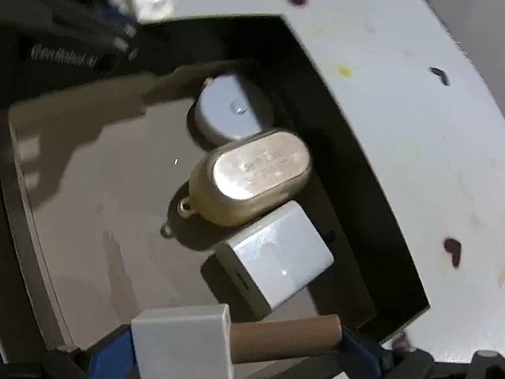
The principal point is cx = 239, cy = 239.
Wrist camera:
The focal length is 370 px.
Where would the grey round disc be in the camera's coordinate system (x right, y down, z forward)? Give x, y, z in m.

(-0.005, -0.083, 0.230)

